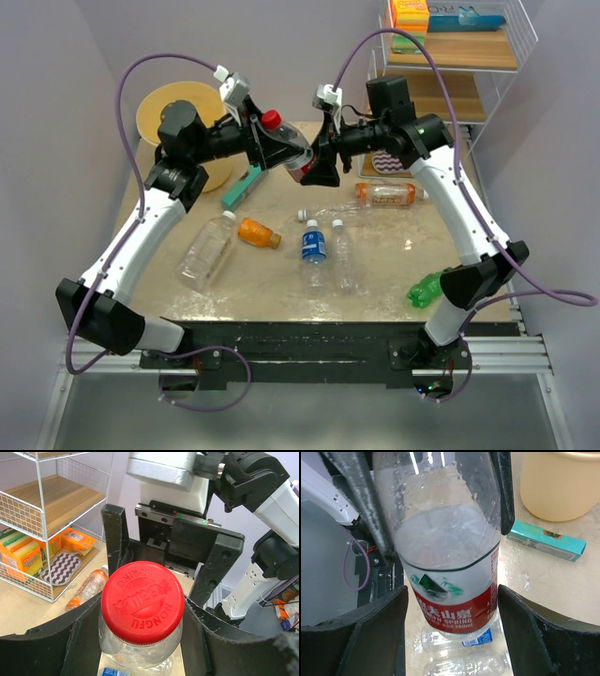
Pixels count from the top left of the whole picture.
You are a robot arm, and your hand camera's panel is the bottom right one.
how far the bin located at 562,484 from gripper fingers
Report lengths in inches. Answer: about 14.7 inches
